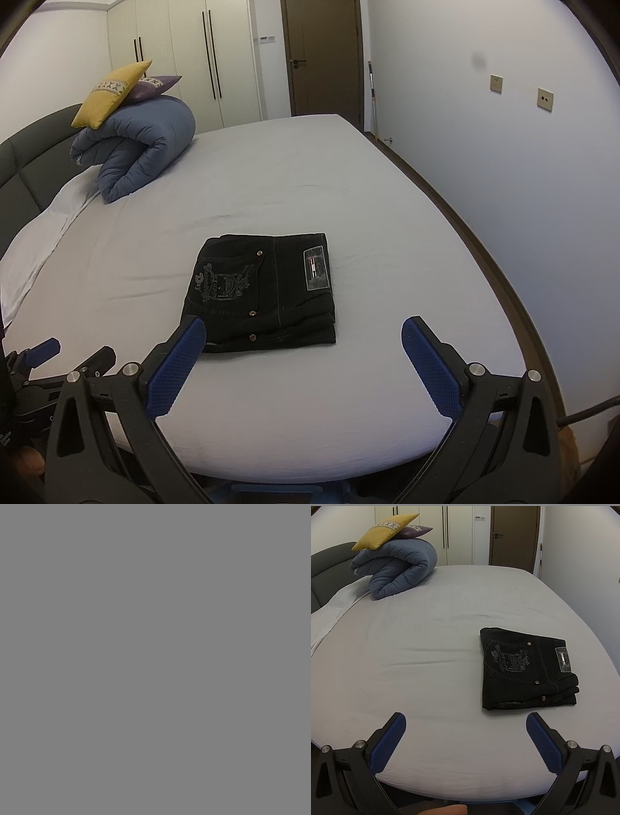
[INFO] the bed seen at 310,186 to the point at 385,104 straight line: 2212 mm.
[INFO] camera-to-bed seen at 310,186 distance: 667 mm.
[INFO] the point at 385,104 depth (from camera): 2129 mm.
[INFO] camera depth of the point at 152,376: 66 mm.
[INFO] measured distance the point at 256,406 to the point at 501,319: 423 mm.
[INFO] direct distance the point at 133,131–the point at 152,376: 1090 mm.
